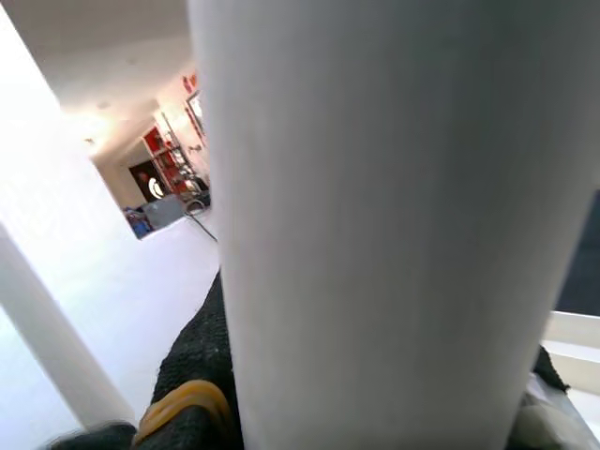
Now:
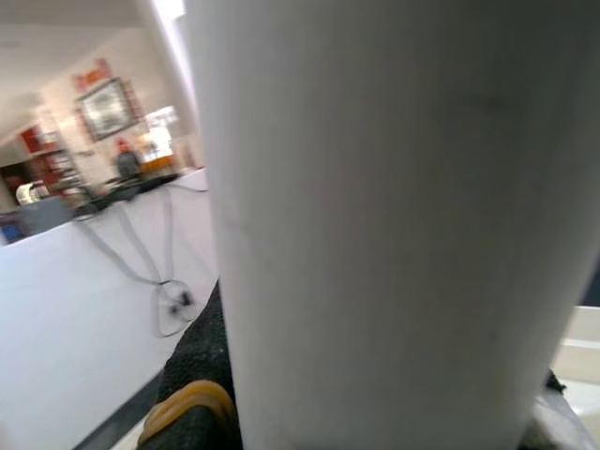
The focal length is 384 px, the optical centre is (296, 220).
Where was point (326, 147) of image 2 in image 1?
out of view
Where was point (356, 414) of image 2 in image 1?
out of view
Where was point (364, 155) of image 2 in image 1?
out of view
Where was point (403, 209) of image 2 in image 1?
out of view
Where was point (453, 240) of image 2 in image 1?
out of view
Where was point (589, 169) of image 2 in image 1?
out of view
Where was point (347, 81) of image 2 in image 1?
out of view
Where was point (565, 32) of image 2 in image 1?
out of view
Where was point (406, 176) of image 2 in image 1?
out of view
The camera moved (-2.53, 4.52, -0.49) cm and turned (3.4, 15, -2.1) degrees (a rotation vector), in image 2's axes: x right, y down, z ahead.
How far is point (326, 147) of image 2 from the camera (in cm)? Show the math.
Match in image 1: out of view, so can't triangulate
Estimated depth ~ 4.3 cm
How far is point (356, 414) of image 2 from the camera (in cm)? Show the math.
Match in image 1: out of view, so can't triangulate
Estimated depth ~ 5.5 cm
